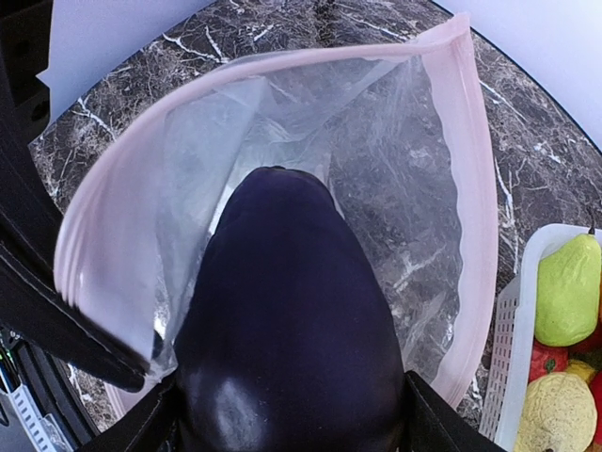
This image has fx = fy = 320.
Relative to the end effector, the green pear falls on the right.
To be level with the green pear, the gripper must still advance 2.8 in.
